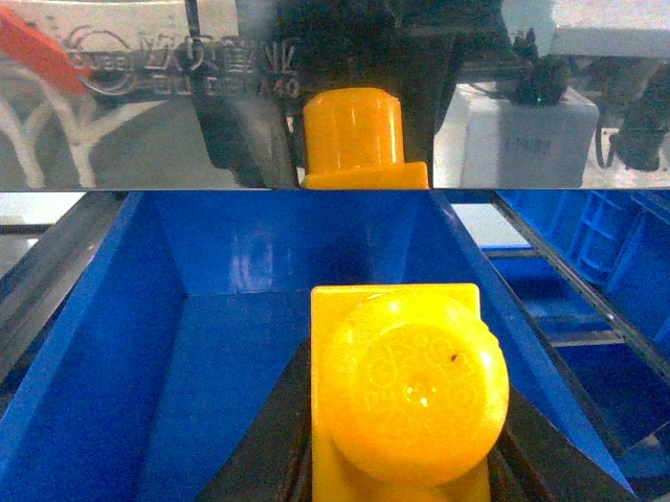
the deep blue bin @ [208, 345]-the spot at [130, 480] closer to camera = The spot at [130, 480]
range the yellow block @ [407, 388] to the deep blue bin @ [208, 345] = 0.50 m
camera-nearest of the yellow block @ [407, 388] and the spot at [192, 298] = The yellow block @ [407, 388]
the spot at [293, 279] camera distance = 0.59 m
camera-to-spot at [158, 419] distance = 0.44 m
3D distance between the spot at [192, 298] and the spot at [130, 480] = 0.25 m
